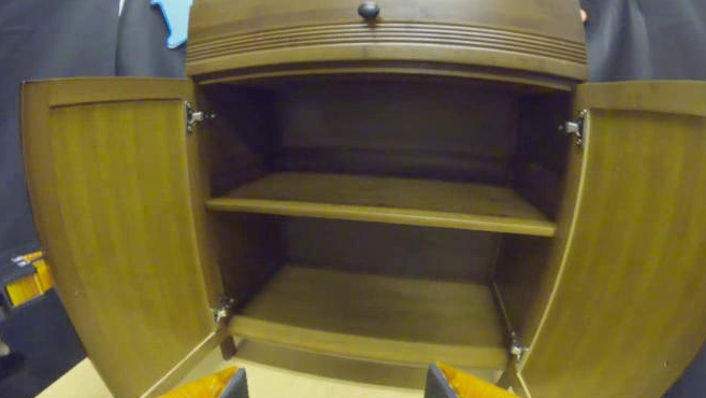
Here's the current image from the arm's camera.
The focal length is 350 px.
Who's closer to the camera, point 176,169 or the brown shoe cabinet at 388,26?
The brown shoe cabinet at 388,26 is the nearer one.
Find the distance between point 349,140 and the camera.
Around 79.9 centimetres.
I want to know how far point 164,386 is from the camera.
It's roughly 41.1 centimetres from the lens.
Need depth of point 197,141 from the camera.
I'd say 48.3 centimetres.
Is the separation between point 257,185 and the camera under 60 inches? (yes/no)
Yes
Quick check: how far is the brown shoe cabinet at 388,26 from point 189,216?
~42.2 centimetres
